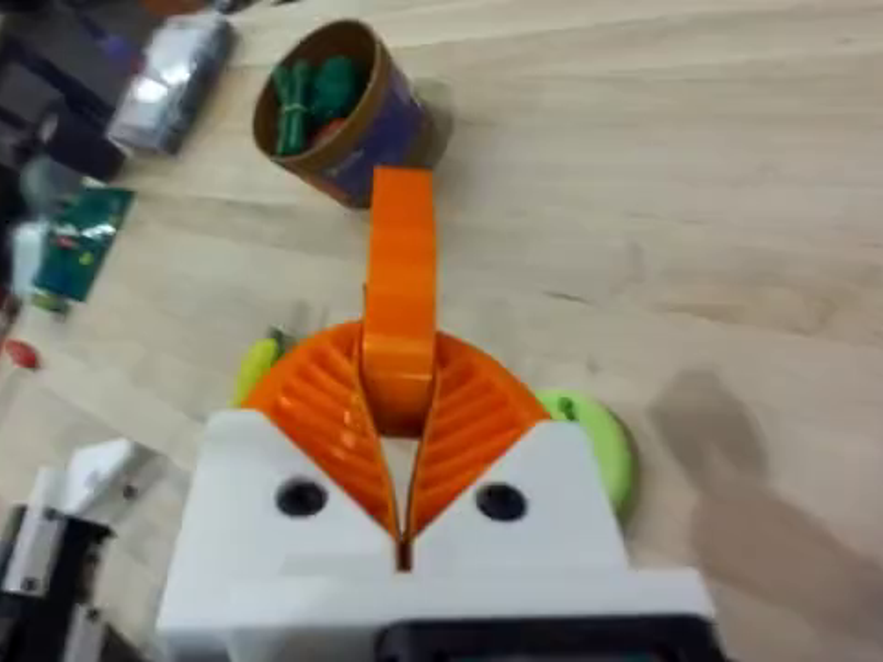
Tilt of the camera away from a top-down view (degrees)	38
